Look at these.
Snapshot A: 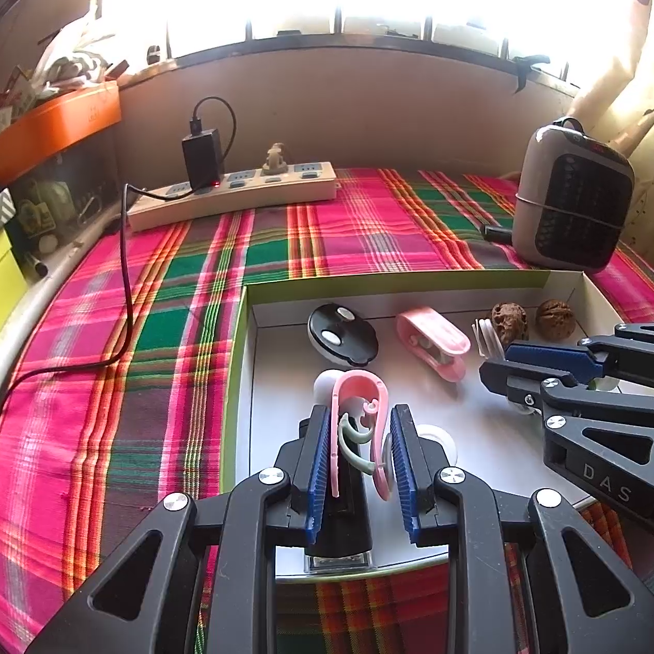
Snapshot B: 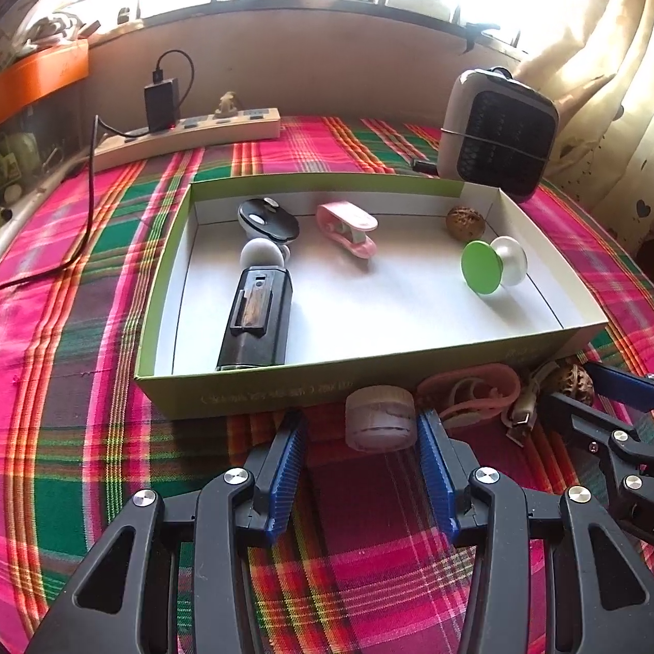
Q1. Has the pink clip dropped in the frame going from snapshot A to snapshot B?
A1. no

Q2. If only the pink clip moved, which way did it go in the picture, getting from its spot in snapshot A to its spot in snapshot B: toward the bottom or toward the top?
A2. toward the top

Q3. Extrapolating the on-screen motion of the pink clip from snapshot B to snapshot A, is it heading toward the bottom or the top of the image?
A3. the bottom

